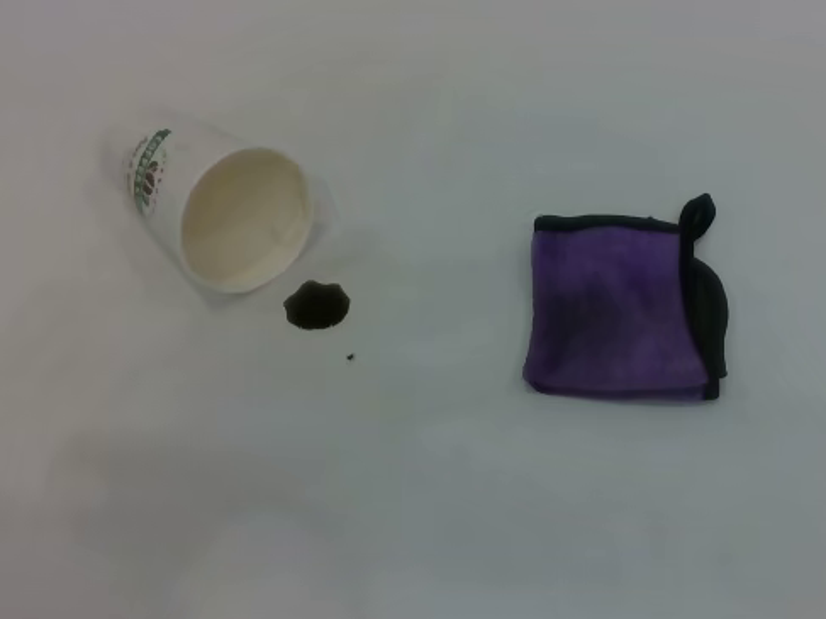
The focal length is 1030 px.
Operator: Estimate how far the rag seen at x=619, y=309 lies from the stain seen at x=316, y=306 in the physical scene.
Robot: distance from the stain to the rag is roughly 17.9 cm
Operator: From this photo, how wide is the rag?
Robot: The physical width of the rag comes out to 10.9 cm.
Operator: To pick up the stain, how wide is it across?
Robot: The true width of the stain is 3.9 cm.
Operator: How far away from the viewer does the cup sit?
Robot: The distance between the lens and the cup is 62.0 cm.
